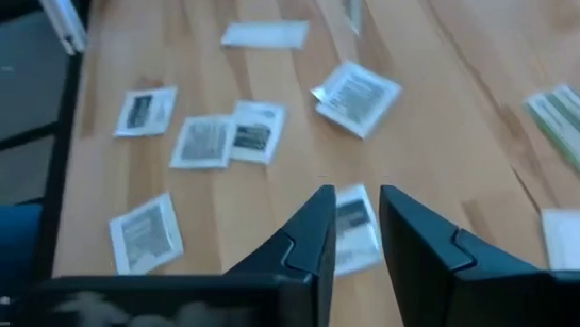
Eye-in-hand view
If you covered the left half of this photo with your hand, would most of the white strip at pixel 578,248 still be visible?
yes
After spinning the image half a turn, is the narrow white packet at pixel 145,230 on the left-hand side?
no
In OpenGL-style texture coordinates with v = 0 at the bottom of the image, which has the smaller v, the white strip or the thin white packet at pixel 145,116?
the white strip
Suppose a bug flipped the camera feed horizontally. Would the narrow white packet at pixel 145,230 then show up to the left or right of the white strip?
right
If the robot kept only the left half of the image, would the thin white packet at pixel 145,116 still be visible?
yes
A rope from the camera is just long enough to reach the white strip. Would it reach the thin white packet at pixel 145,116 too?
no
